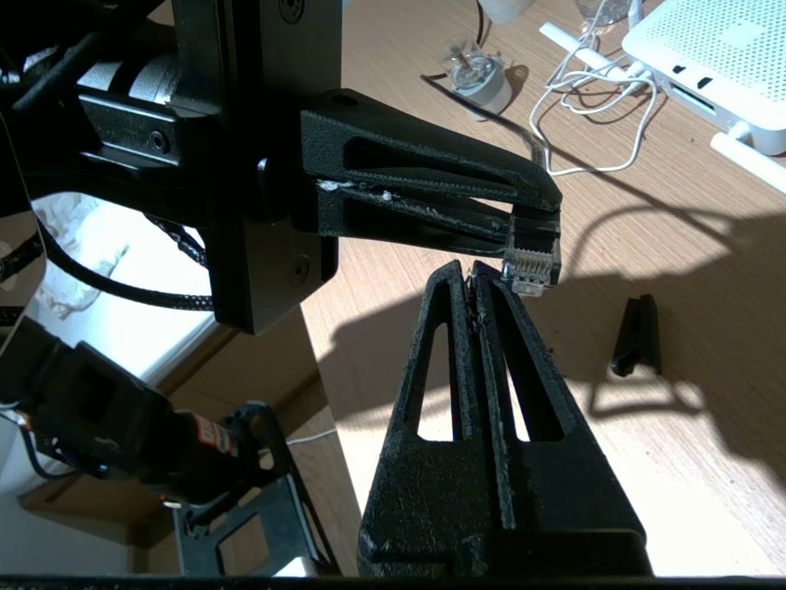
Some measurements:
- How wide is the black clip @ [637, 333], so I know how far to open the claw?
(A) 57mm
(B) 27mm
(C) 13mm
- (B) 27mm
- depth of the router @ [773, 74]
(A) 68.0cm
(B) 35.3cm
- (B) 35.3cm
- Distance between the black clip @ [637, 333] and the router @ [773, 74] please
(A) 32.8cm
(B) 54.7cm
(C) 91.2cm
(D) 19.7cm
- (D) 19.7cm
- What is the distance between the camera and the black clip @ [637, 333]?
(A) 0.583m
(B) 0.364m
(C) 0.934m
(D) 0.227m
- (B) 0.364m
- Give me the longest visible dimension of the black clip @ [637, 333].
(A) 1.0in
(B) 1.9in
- (B) 1.9in
